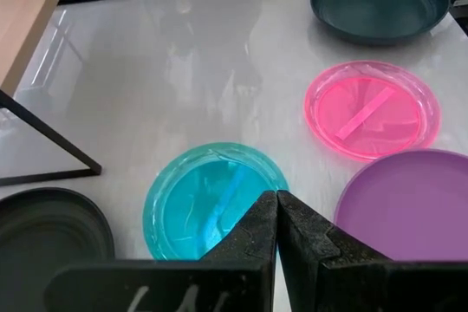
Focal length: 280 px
### how far is the hand from the translucent pink plate at (372, 105) at the finger tips
A: 63.6 cm
B: 29.8 cm
B: 29.8 cm

### Compute the distance along the gripper's forward axis from the finger tips to the dark plate at (369, 22).
A: 16.5 cm
B: 38.4 cm
C: 25.1 cm
B: 38.4 cm

### How far off is the black plate at (40, 230) from the fingertips in each gripper direction?
A: left: 24.2 cm, down: 12.2 cm, forward: 16.1 cm
B: right: 24.2 cm, down: 12.2 cm, forward: 16.1 cm
C: right: 24.2 cm, up: 12.2 cm, forward: 16.1 cm
D: left: 24.2 cm, up: 12.2 cm, forward: 16.1 cm
A: left: 24.2 cm, down: 12.2 cm, forward: 16.1 cm

### I'm aiming for the dark plate at (369, 22): left or right from here?
A: left
B: right
B: right

### How much lateral travel brings the tool tip in line with the smaller plate at (211, 182)?
A: left: 5.6 cm
B: right: 5.6 cm
A: left: 5.6 cm

### How far in front of the tool tip does the smaller plate at (211, 182) sit along the gripper's pointing direction, ignoring sideways offset?
A: 19.5 cm
B: 11.4 cm
A: 19.5 cm

